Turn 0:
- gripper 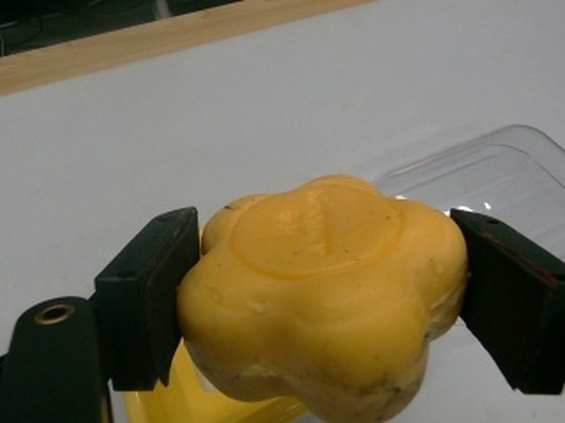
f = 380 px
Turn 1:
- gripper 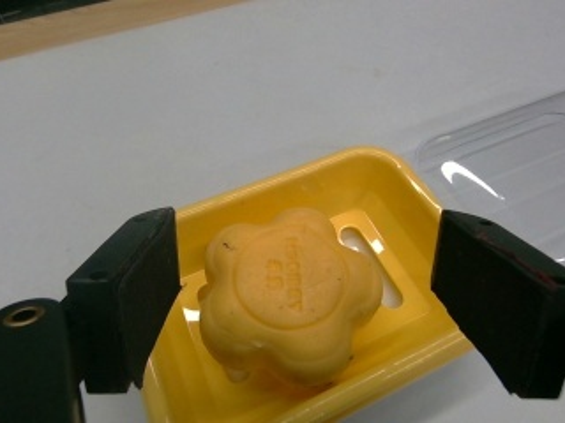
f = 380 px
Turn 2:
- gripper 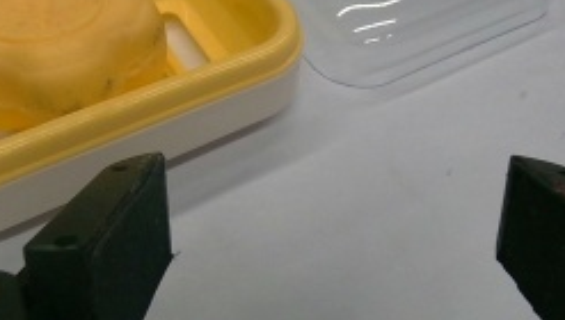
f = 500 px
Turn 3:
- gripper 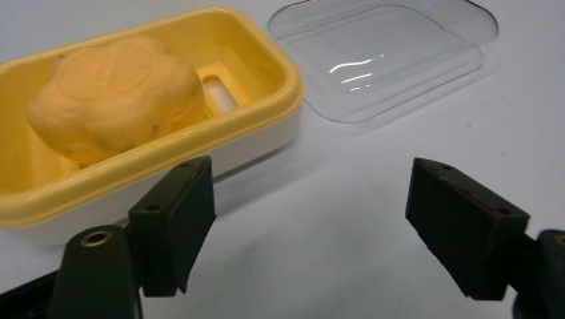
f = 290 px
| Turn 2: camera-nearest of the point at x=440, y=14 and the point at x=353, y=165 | The point at x=353, y=165. |
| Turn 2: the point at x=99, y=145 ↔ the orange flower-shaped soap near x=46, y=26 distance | 4 cm. |
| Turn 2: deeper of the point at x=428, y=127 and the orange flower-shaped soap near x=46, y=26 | The point at x=428, y=127. |
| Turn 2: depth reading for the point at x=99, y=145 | 14 cm. |
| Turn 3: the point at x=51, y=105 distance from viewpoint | 10 cm. |
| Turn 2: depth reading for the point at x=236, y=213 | 16 cm. |
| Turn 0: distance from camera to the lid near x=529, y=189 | 24 cm. |
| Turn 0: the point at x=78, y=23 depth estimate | 140 cm. |
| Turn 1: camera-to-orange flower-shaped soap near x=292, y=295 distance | 12 cm. |
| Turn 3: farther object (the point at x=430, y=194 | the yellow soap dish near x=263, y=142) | The yellow soap dish near x=263, y=142. |
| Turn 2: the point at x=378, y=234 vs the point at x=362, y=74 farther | The point at x=362, y=74. |
